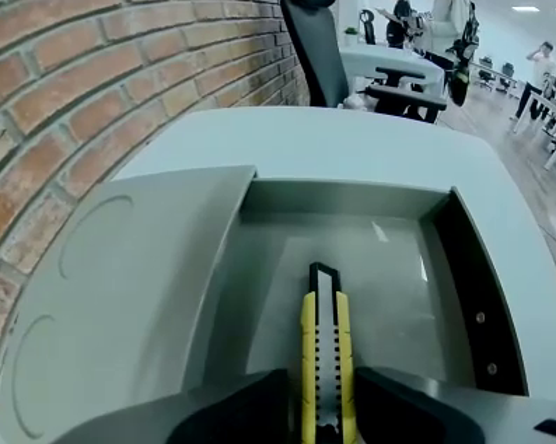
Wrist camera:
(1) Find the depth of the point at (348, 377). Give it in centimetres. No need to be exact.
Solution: 8 cm
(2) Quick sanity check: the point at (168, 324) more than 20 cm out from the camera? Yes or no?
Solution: no
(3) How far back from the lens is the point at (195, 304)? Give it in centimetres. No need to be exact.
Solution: 9 cm
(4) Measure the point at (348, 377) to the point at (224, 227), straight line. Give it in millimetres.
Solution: 100 mm
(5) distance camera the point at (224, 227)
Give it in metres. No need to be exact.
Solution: 0.12 m
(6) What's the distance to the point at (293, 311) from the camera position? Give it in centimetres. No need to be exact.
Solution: 12 cm
